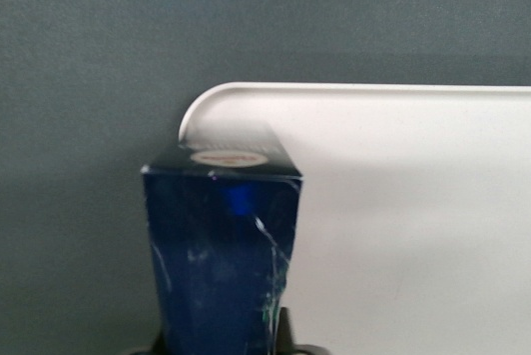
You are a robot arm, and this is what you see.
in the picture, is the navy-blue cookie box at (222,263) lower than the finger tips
no
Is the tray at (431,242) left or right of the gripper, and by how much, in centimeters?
right by 13 centimeters
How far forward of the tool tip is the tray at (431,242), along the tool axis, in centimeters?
around 10 centimeters
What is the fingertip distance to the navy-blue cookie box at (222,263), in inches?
around 3 inches
